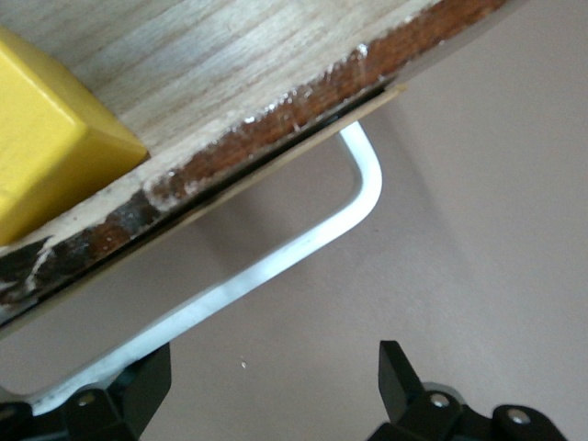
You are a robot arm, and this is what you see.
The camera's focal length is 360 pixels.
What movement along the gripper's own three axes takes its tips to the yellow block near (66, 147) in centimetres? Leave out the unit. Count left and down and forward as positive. (5.6, -9.0, -5.5)
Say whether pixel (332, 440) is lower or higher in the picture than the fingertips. lower
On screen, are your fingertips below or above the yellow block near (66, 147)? below
